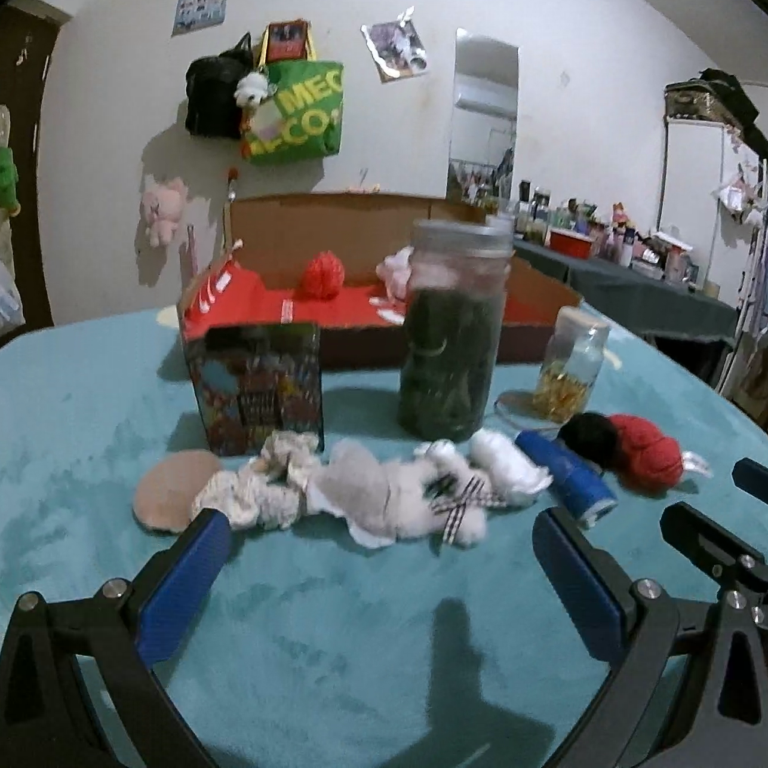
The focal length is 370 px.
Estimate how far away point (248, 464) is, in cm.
17.5
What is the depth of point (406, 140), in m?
1.09
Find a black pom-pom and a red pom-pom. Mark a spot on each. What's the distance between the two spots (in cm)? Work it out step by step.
Black pom-pom: at (590, 435), depth ≈ 18.7 cm
Red pom-pom: at (321, 281), depth ≈ 41.5 cm
Gap across the image ≈ 25.3 cm
Depth gap = 41.5 − 18.7 = 22.8 cm
Distance = √(gap across the image² + depth gap²) = √(25.3² + 22.8²) = 34.1 cm
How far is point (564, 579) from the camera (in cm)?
8.1
